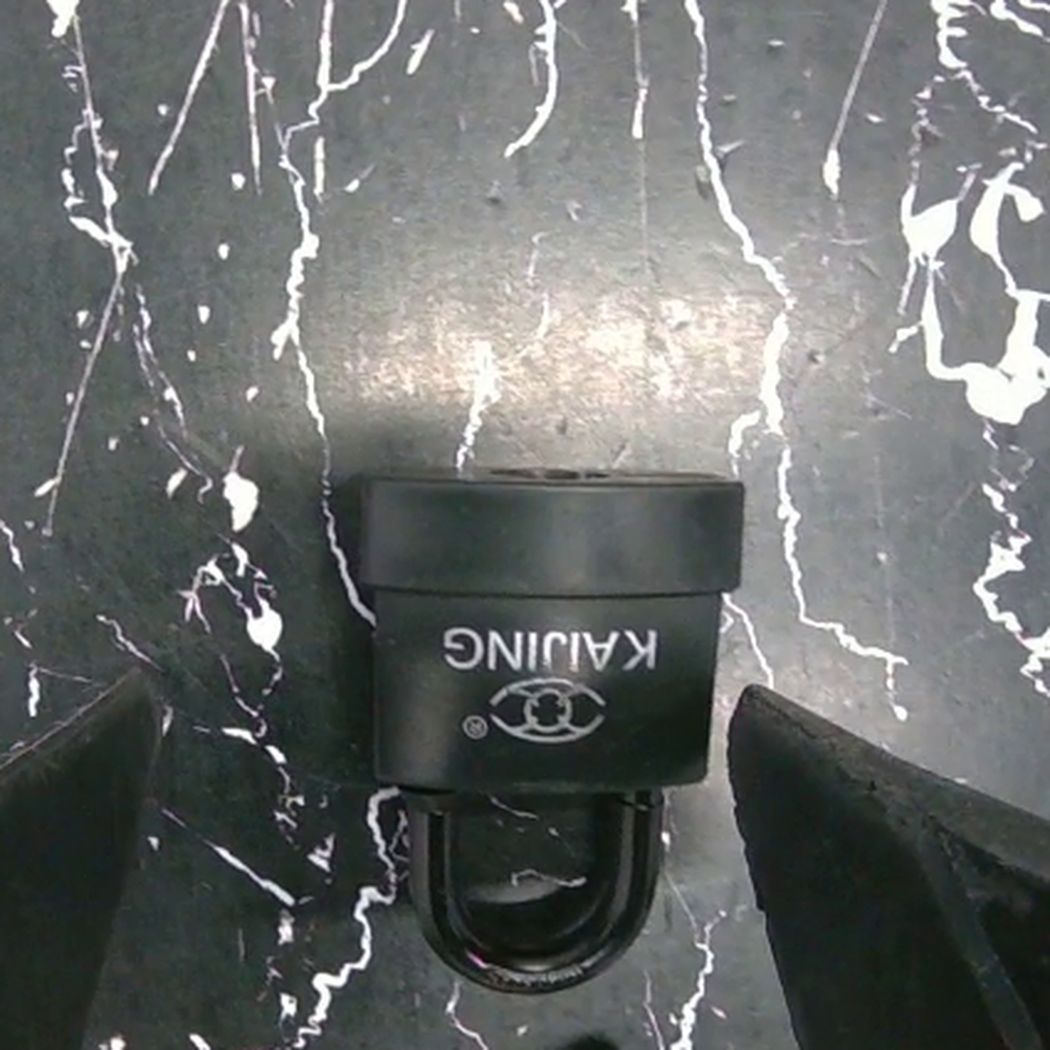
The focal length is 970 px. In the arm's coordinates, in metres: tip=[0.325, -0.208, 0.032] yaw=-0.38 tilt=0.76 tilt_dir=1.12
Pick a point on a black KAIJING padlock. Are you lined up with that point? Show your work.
Black KAIJING padlock: at (542, 638)
Where the gripper would land if lowered vertically: (436, 707)
Offset right in the image ≈ 0.014 m
Offset up in the image ≈ 0.012 m
Image right, in the arm's axes = (cos(yaw), sin(yaw)) = (cos(-0.38), sin(-0.38)) = (0.929, -0.371)
Image up, in the arm's axes = (-sin(yaw), cos(yaw)) = (0.371, 0.929)
Move = offset right × image right + offset up × image up = 0.014 × (0.929, -0.371) + 0.012 × (0.371, 0.929) = (0.017, 0.006) m
Target = tip + move = (0.325, -0.208) + (0.017, 0.006) = (0.342, -0.202) m
Distance to move = √(0.017² + 0.006²) = 0.018 m
Lined up (within 0.02 m)? 0.018 < 0.02, so yes
